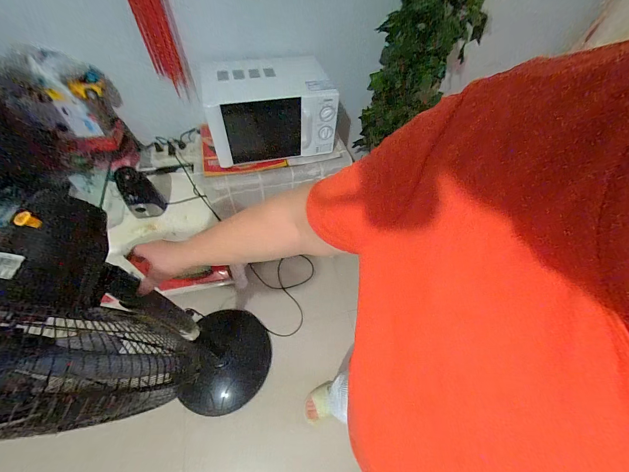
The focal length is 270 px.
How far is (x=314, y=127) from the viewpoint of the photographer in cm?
99.6

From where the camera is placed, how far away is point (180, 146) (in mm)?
1151

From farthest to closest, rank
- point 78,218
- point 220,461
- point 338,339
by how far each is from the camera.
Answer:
point 338,339
point 220,461
point 78,218

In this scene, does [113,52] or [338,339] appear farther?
[338,339]

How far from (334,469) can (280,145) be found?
4.523ft

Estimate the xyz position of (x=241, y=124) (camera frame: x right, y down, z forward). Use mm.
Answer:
(-255, -389, 942)

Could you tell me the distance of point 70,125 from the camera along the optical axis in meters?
0.974

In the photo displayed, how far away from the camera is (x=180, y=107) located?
1119mm

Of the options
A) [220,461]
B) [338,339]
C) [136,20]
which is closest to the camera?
[136,20]

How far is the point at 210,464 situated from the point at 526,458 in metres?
1.327

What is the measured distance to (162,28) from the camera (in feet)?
2.897

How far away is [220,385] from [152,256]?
0.960 metres

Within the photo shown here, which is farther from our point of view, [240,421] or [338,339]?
[338,339]

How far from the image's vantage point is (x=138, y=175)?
3.057ft

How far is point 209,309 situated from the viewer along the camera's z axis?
4.598ft

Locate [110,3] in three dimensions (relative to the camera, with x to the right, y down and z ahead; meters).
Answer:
(-0.617, -0.703, 0.818)

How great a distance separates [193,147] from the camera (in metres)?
1.170

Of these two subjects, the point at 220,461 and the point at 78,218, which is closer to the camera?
the point at 78,218

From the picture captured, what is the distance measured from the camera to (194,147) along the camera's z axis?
1170mm

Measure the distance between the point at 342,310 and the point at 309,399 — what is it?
449mm

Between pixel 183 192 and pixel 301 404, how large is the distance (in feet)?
3.681

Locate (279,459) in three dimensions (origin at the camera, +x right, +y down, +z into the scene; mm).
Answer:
(-149, 963, 1169)

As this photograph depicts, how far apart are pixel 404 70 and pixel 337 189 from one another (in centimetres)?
103.2
